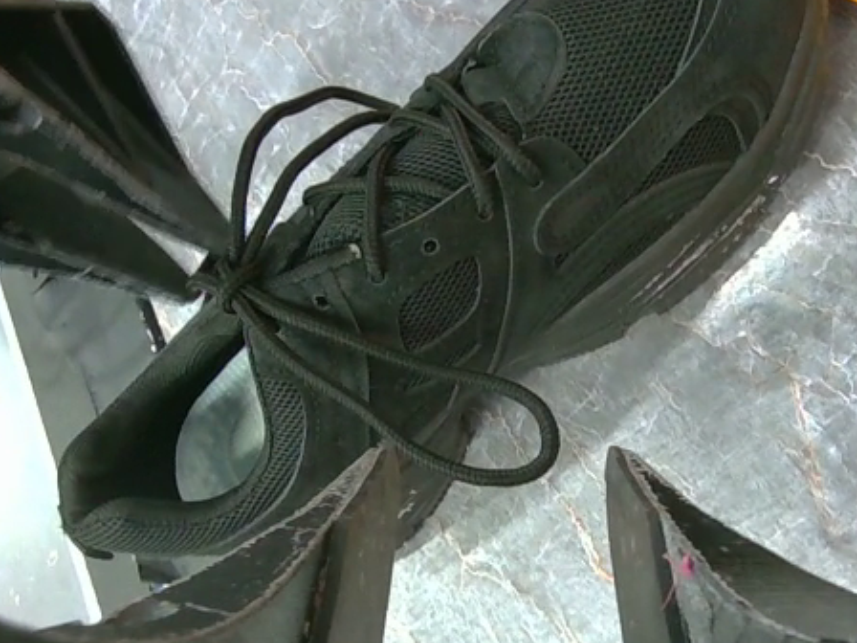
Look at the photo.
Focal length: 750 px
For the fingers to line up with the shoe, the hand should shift 16 millimeters to the right.
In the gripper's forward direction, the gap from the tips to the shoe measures 77 millimeters.
